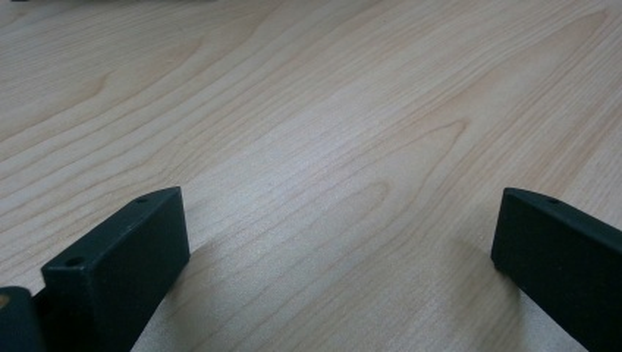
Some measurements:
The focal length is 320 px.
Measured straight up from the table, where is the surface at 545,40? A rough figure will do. Approx. 0 inches.
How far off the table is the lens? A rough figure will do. Approx. 4 inches.
